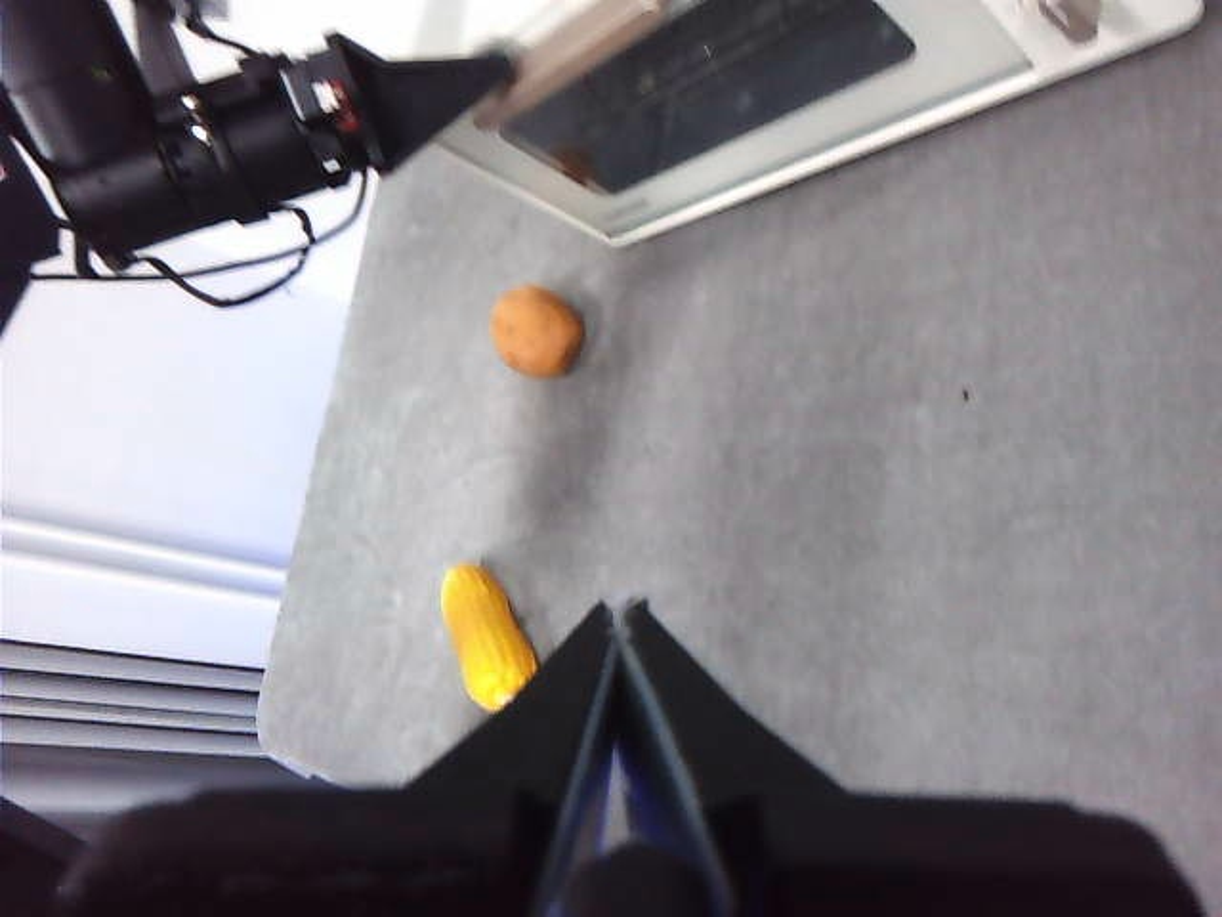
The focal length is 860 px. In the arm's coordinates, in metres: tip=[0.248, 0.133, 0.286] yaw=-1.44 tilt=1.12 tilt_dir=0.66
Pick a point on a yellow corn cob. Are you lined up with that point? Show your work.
Yellow corn cob: at (499, 663)
Going straight down, the gripper lands at: (1186, 802)
Offset right in the image ≈ -0.363 m
Offset up in the image ≈ 0.114 m
Image right, in the arm's axes = (cos(yaw), sin(yaw)) = (cos(-1.44), sin(-1.44)) = (0.130, -0.991)
Image up, in the arm's axes = (-sin(yaw), cos(yaw)) = (0.991, 0.130)
Move = offset right × image right + offset up × image up = -0.363 × (0.130, -0.991) + 0.114 × (0.991, 0.130) = (0.066, 0.375) m
Goal = tip + move = (0.248, 0.133) + (0.066, 0.375) = (0.314, 0.508) m
Distance to move = √(0.066² + 0.375²) = 0.381 m
Lined up (within 0.02 m)? 0.381 ≥ 0.02, so no
